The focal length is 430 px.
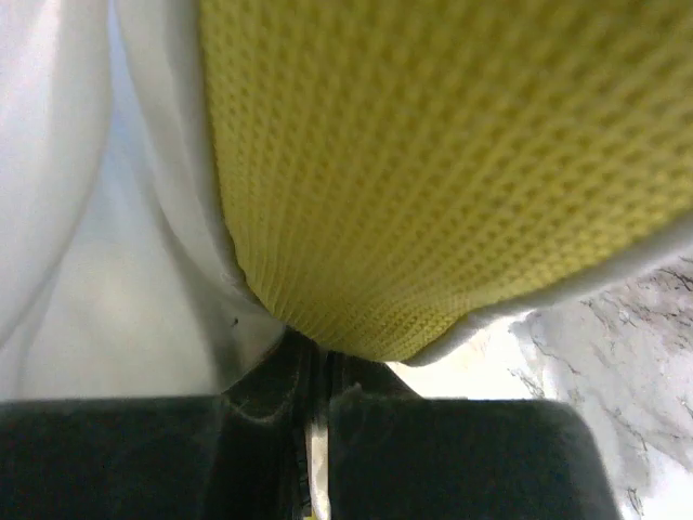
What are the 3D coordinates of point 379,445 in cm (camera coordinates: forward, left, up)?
(3.0, -0.2, -1.3)

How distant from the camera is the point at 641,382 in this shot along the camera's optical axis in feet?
0.725

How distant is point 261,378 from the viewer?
8.5cm

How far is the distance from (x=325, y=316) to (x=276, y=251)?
0.065 feet

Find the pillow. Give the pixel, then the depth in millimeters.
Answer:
[433,164], 58 millimeters

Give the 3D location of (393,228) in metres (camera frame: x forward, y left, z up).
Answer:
(0.067, -0.007, 0.006)

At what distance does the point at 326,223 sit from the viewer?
6.9 cm

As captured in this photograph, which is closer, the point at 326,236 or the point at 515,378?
the point at 326,236

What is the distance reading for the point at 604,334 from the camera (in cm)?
24.5

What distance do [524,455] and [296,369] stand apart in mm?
65

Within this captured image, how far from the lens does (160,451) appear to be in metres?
0.030

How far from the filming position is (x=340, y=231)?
0.228 ft

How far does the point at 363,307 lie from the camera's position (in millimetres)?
84

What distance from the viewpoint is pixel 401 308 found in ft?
0.270

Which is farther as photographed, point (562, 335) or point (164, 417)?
point (562, 335)

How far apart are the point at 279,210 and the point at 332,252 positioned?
1.2 cm

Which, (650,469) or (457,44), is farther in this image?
(650,469)
